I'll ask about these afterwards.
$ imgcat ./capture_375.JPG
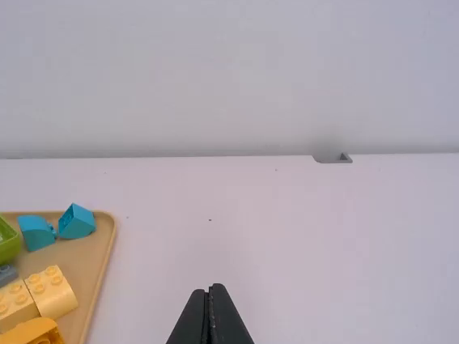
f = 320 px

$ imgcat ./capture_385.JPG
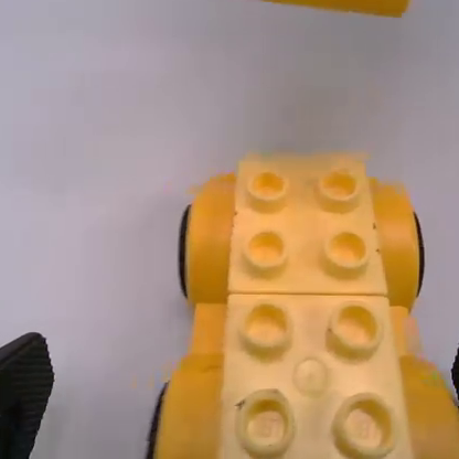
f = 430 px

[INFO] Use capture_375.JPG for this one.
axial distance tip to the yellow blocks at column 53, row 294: 6 inches.
